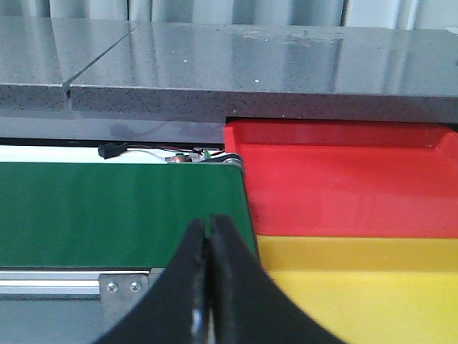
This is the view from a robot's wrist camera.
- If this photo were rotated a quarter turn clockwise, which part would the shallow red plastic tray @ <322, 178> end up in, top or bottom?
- bottom
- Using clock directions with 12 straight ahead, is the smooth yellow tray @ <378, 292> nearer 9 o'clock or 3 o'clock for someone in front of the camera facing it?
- 9 o'clock
